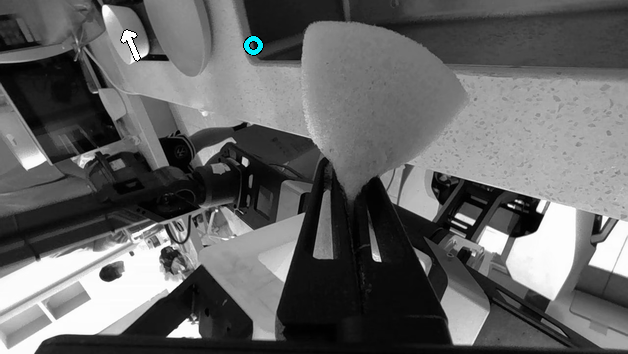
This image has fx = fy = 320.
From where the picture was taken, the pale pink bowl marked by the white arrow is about 654 millimeters away.
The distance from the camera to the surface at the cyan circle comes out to 474 millimeters.
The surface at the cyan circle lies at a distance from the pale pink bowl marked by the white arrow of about 366 millimeters.
